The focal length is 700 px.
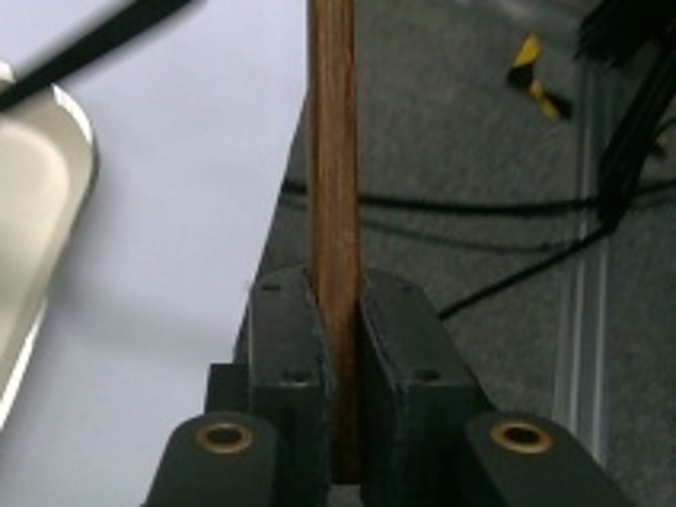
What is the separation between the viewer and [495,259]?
3.483 ft

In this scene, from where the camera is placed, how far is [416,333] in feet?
0.300

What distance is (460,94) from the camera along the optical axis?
1.163 meters

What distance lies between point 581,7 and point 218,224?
129.6cm

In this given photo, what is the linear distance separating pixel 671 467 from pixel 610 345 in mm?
192

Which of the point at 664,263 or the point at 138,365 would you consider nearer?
the point at 138,365

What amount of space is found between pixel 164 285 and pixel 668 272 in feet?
3.702

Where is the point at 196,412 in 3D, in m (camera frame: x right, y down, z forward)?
(-0.044, 0.049, 0.206)

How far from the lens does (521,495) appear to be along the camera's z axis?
0.062m

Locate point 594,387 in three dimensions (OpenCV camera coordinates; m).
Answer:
(0.372, 0.198, 1.045)

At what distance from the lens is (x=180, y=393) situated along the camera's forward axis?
0.680 ft

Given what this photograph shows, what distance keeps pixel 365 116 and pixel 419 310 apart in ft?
3.282

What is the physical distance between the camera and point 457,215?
1067 millimetres

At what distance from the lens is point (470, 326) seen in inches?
39.63

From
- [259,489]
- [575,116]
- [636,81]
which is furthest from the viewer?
[636,81]

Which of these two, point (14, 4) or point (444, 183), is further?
point (444, 183)

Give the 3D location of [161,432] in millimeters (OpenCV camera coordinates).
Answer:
(-53, 54, 201)

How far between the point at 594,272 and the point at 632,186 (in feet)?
0.501

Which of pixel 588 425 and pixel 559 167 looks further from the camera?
pixel 559 167

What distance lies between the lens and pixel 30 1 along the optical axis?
241 mm

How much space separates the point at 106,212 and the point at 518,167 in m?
0.998

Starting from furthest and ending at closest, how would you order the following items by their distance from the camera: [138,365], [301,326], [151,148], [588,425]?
[588,425], [151,148], [138,365], [301,326]

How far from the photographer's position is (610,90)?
128.3 cm
